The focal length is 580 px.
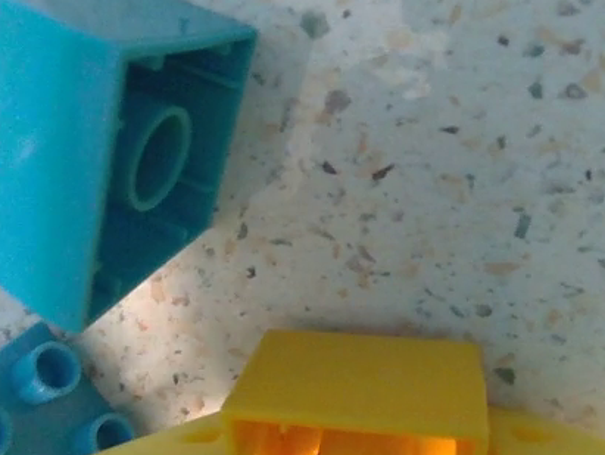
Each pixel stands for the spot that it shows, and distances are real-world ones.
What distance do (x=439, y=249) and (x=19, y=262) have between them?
5.2 cm

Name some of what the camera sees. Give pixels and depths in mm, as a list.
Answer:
- small yellow lego (358,395): 71 mm
- blue sloped lego (83,164): 56 mm

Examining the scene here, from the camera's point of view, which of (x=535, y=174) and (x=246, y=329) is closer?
(x=535, y=174)

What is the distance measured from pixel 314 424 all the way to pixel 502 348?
0.104 ft

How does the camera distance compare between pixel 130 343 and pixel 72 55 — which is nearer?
pixel 72 55

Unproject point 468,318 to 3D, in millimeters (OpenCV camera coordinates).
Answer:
(24, 13, 83)

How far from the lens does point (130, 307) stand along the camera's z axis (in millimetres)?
102

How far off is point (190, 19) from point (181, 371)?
6.1cm

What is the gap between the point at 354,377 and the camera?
0.07 metres

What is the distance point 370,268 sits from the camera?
0.278 feet

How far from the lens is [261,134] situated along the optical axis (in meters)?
0.08

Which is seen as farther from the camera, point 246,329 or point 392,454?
point 246,329

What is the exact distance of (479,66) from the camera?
70mm

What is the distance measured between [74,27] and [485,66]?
46 mm

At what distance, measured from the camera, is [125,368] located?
0.352ft

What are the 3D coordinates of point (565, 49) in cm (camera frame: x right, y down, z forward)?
(3.2, -2.1, 6.6)

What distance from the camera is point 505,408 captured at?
0.281 feet

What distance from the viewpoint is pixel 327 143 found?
0.08 metres
